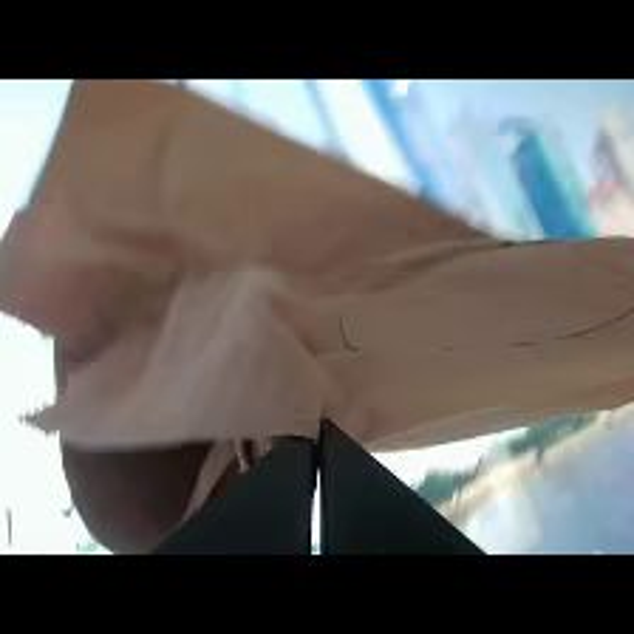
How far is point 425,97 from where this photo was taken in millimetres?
579

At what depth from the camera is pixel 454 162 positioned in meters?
0.572

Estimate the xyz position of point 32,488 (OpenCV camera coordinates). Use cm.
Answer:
(-14.1, 8.6, 36.4)

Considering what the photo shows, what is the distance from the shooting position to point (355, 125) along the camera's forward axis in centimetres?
54.0

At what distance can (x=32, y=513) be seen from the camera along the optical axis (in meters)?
0.361

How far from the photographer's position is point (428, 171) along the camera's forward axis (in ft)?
1.835

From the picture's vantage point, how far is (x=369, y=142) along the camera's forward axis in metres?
0.541

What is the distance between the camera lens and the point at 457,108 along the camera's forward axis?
1.937 feet

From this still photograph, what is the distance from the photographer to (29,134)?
16.46 inches

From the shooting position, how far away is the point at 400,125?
560mm
